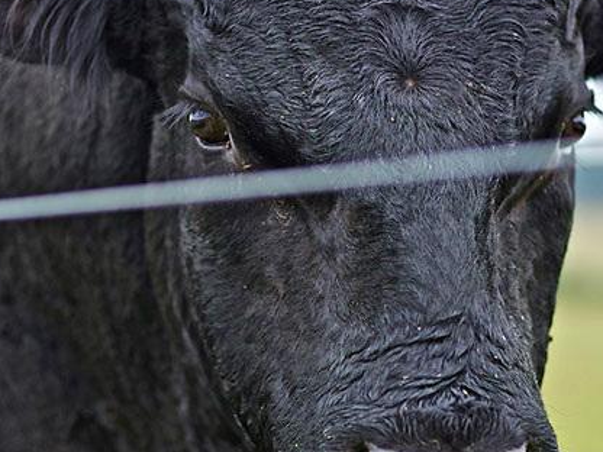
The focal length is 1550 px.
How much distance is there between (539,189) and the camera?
315cm

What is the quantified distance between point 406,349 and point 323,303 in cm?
26

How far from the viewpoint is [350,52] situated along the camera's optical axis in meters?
2.87

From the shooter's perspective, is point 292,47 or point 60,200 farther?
point 60,200

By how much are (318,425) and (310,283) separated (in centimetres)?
28

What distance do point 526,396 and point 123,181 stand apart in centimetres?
132

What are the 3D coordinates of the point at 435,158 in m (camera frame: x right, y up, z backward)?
(0.24, 0.12, -2.77)

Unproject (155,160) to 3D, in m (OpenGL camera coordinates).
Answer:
(-0.33, 0.15, -3.45)

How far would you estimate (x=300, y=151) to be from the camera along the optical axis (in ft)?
9.44

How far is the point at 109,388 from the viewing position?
3.79 meters

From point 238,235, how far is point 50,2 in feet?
2.36

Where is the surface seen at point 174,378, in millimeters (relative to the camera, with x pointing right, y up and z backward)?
(-299, -361, -3639)

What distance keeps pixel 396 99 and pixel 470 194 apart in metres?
0.22

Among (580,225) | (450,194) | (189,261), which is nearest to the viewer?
(450,194)

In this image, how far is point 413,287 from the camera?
270 cm

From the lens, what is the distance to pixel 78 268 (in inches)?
148

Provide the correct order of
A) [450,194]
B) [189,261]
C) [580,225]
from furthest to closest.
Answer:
[580,225] → [189,261] → [450,194]

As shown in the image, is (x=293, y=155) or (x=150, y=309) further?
(x=150, y=309)

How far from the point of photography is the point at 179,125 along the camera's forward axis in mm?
3300

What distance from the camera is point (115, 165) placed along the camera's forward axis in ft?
11.9

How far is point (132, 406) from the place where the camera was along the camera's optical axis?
3.76 metres

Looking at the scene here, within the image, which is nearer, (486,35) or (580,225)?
(486,35)

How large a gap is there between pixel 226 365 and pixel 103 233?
66cm
